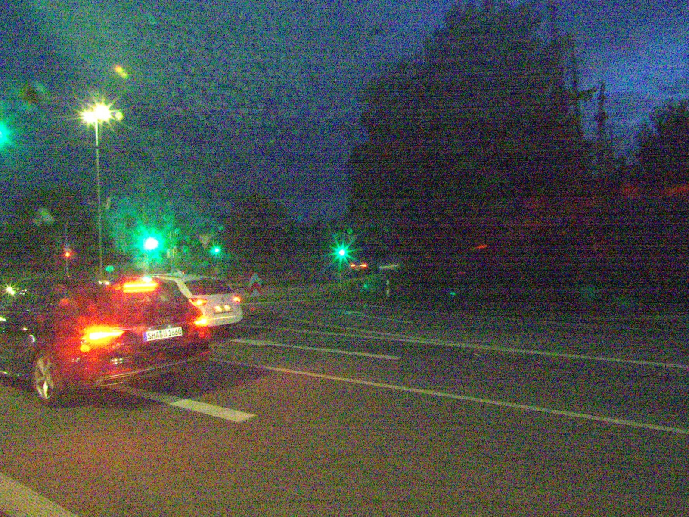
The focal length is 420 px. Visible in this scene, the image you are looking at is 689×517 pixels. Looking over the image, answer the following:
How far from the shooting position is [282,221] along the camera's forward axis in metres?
71.2

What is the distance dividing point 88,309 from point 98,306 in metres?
0.12

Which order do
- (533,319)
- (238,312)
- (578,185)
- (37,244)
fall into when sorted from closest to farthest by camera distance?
1. (238,312)
2. (533,319)
3. (578,185)
4. (37,244)

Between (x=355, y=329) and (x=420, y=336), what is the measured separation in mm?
1883

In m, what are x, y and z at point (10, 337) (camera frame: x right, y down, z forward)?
(-4.25, 0.97, 5.44)

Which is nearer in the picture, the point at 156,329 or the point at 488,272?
the point at 156,329

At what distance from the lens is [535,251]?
56.8 feet

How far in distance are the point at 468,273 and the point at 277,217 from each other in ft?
168

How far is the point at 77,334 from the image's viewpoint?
4.68 metres

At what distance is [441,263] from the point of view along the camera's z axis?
21462mm

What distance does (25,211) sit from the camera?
168 ft

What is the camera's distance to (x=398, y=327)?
11.3 m

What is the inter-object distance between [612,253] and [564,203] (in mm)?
2777

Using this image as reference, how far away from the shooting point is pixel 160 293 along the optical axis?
517cm

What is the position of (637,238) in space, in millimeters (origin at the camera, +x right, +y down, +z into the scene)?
(10459, -695, 14896)

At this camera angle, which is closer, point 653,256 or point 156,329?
point 156,329

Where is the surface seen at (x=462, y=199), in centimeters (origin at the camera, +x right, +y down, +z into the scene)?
(531, -253, 1893)

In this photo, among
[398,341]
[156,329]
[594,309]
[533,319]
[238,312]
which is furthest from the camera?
[594,309]

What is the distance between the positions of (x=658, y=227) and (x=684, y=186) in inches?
149

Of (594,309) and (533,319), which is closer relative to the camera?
(533,319)

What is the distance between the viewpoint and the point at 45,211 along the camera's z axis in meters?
49.1

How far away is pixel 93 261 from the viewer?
168 ft

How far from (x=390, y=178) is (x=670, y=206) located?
1237 centimetres
